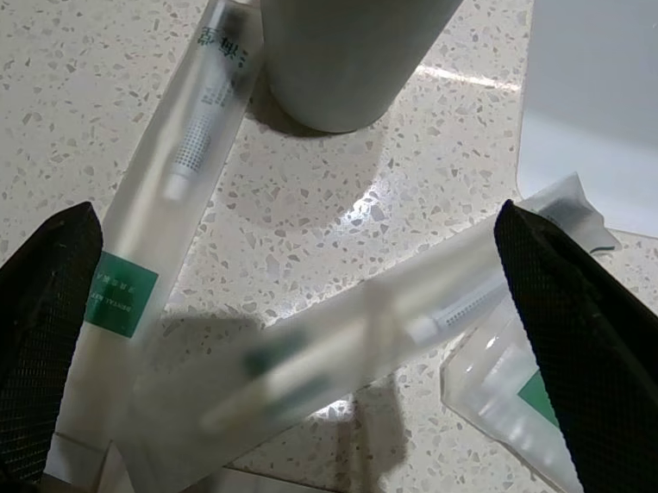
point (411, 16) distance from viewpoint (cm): 16.1
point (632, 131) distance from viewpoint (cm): 44.0
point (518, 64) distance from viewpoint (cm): 27.3
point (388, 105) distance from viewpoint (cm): 24.7
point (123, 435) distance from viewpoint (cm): 20.8
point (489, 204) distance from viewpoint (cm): 25.3
